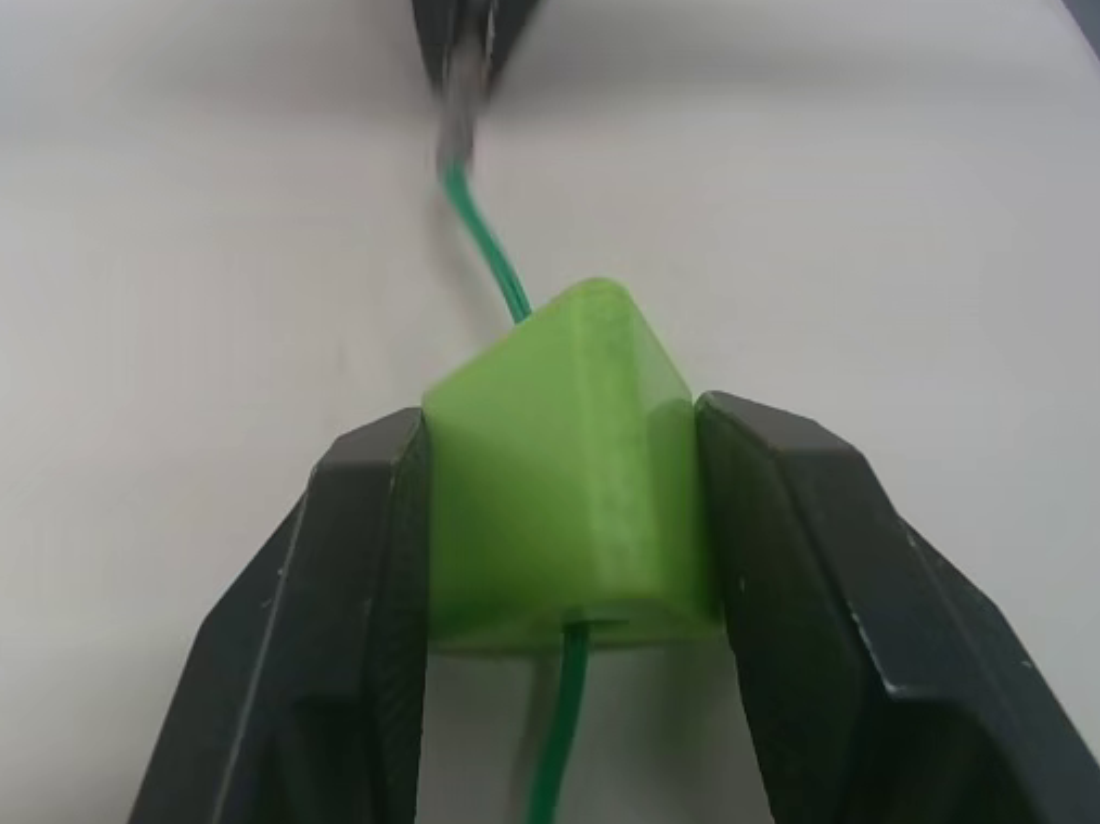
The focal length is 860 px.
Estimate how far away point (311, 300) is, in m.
0.112
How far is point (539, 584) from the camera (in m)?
0.077
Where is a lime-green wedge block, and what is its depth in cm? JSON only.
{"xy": [565, 452], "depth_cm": 8.0}
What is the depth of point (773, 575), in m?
0.070
